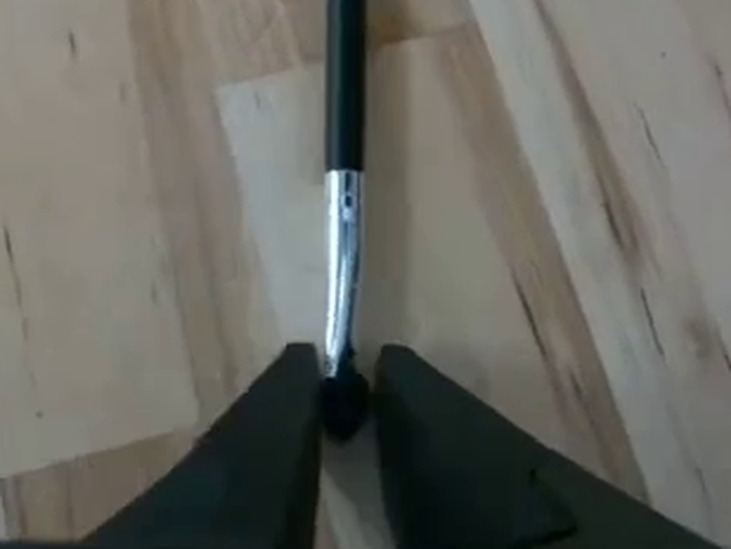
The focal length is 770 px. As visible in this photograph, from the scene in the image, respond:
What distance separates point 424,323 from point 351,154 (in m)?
0.022

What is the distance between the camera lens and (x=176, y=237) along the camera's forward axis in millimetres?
94

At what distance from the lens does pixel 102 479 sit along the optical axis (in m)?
0.088

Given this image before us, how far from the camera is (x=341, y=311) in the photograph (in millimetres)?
91

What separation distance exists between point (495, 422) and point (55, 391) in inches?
2.02

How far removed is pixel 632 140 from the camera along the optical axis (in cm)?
10.3

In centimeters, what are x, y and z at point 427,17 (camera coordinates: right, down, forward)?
(0.8, -3.4, 10.2)

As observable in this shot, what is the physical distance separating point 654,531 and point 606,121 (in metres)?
0.057

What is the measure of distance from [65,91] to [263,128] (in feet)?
0.087

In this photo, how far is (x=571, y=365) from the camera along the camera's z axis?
97 mm

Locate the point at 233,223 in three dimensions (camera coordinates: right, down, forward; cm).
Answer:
(-1.7, -0.6, 9.4)

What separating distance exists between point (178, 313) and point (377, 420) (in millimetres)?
27

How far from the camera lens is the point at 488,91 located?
102 mm

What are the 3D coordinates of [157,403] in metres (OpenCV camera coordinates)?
(-0.025, 0.015, 0.090)

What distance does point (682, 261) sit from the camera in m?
0.101

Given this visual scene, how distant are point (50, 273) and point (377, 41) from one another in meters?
0.051

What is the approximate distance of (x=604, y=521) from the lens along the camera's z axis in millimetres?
64

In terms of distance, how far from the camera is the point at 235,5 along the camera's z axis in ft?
0.325
